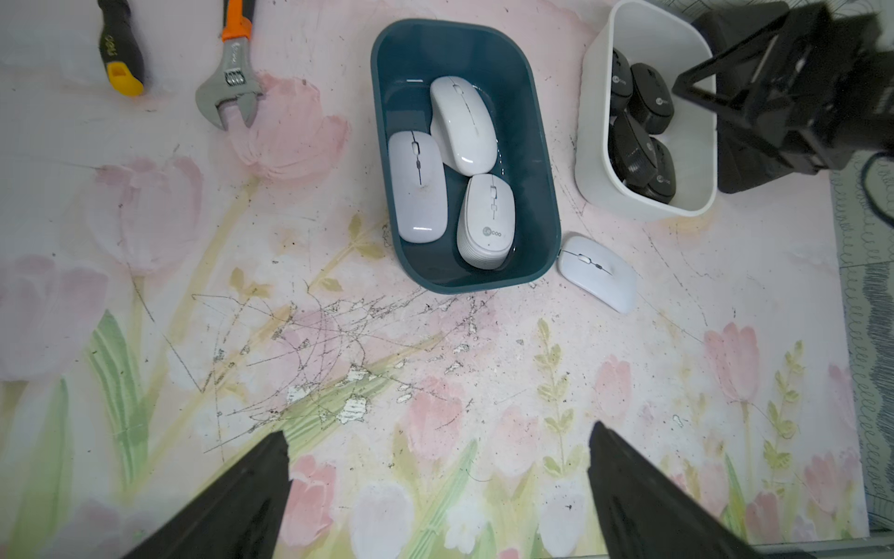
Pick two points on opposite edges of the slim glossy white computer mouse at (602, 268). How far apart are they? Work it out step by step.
True size: about 5.6 cm
Edge pixels: (588, 292), (613, 252)
Size in the image = sqrt((613 - 588)^2 + (292 - 252)^2) = 47 px
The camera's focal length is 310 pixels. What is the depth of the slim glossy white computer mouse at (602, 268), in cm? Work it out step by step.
Depth = focal length * true size / size in the image = 310 * 5.6 / 47 = 36.9 cm
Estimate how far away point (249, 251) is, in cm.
29.0
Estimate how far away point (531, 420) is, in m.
0.340
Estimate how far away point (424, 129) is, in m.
0.350
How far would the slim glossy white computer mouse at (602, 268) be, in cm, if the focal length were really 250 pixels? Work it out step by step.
Depth = focal length * true size / size in the image = 250 * 5.6 / 47 = 29.8 cm
